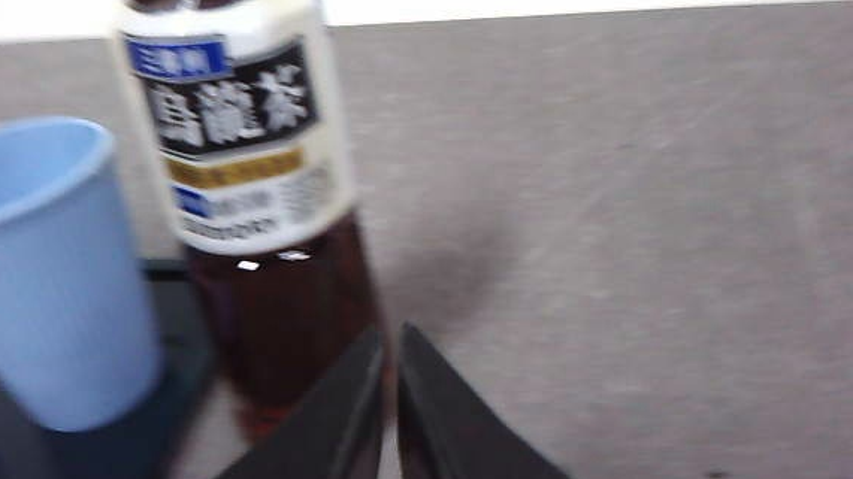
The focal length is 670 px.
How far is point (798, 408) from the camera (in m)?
0.249
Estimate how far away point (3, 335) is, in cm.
24.2
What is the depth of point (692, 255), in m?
0.329
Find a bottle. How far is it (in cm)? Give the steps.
Location: (230, 84)
Opposite edges: (154, 155), (338, 94)
Apparent span = √((338 − 154)² + (155 − 94)²) = 194 px
Actual span ≈ 5.8 cm
Depth = focal length × actual span / apparent span = 670 × 5.8 / 194 = 20.0 cm
